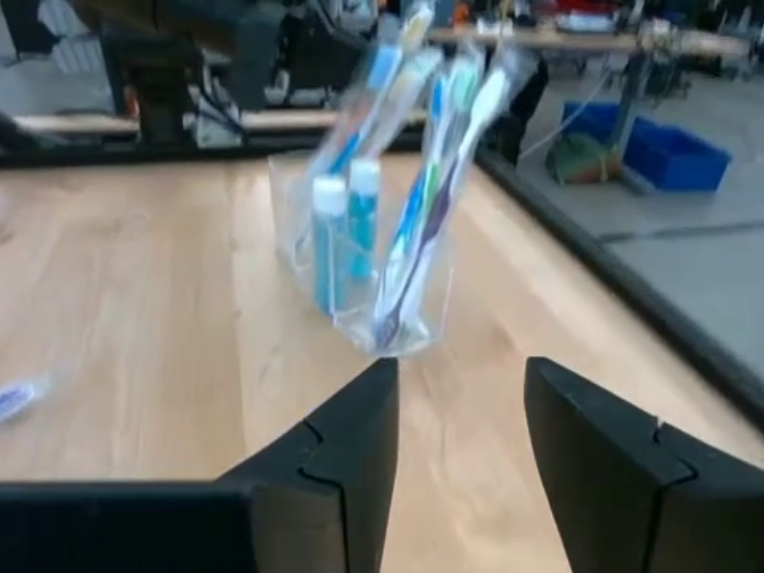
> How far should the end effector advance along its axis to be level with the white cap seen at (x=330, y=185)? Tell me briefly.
Roughly 240 millimeters.
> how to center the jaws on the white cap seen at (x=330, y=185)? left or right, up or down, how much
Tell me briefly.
Move the gripper 63 millimeters left and 2 millimeters up.
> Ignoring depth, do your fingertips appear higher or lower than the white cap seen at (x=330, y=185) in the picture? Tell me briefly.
The fingertips are lower in the picture.
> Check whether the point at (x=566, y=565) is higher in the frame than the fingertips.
No.
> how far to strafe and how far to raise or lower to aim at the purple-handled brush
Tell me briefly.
Jog 238 millimeters left and 104 millimeters down.
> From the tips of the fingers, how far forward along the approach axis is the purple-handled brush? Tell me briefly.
Approximately 147 millimeters.
